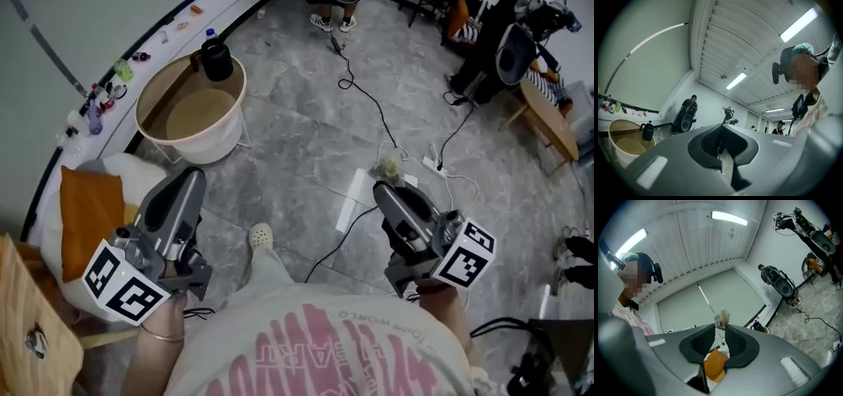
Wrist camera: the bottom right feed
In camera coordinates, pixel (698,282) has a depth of 2.05 metres.
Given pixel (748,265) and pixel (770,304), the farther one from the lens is pixel (748,265).
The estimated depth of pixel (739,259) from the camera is 2.63 metres.
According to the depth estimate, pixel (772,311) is 1.55 metres from the camera.
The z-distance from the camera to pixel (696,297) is 1.78 metres.
